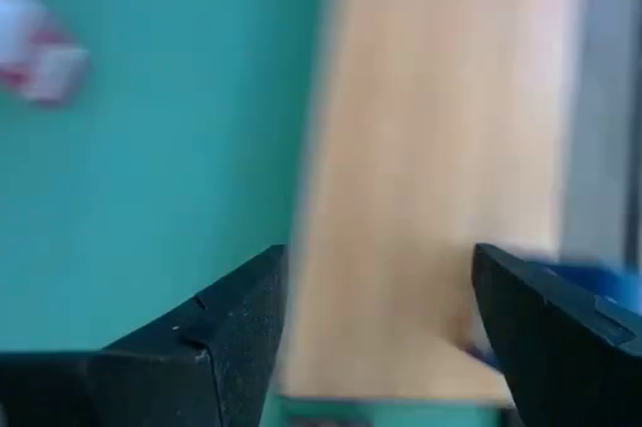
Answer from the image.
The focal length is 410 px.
does the gripper's pointing line pass within 20 mm of the board at pixel (430,161)
True or false? False
